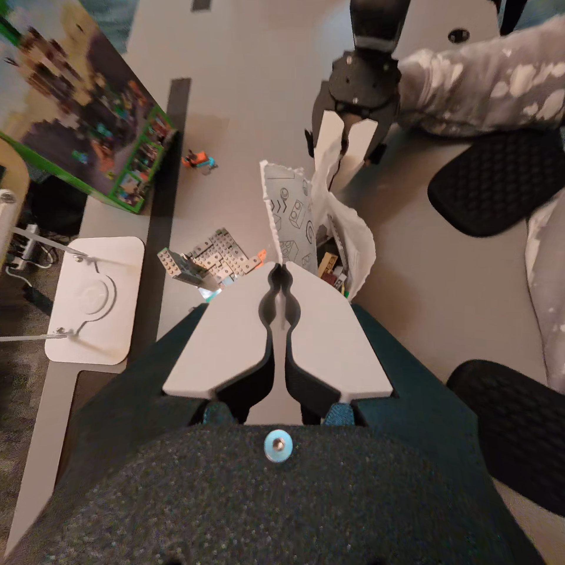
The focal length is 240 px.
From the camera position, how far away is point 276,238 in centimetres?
14.1

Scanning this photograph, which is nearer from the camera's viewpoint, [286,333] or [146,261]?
[286,333]

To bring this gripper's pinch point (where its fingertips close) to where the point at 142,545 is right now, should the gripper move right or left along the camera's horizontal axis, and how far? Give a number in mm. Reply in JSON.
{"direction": "left", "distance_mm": 21}

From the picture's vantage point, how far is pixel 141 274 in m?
0.426

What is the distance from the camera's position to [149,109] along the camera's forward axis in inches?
16.19

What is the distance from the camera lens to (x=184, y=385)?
6.4 cm

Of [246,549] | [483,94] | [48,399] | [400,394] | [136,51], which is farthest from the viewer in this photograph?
[136,51]

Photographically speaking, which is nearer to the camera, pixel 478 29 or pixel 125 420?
pixel 125 420

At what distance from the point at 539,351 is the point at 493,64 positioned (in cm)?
37.5

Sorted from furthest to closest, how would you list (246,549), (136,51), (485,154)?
(136,51) > (485,154) > (246,549)

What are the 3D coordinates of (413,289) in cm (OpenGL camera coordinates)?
(19.4, -1.0, -35.1)

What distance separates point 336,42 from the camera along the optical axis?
0.462 metres

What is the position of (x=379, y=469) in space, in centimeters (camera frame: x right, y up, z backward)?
(1.9, -3.6, -4.6)

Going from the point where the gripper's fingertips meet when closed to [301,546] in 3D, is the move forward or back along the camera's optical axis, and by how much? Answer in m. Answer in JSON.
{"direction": "back", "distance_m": 0.106}

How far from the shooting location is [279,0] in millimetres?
511

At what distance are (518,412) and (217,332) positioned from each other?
39.6cm

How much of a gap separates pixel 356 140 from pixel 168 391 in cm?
30.4

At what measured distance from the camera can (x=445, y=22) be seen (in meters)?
0.430

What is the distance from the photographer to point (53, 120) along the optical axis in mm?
305

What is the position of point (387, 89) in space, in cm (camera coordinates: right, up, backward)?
(11.2, 20.7, -25.4)

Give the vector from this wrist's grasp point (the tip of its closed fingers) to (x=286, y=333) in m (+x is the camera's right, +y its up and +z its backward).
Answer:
(0.007, -0.088, -0.222)

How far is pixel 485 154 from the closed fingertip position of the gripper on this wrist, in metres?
0.410

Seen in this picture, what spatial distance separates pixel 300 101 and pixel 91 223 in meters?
0.466

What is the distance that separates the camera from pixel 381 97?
25.6 cm

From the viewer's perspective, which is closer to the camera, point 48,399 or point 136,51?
point 48,399

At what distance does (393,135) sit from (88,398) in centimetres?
67.9

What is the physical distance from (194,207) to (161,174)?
0.107 m
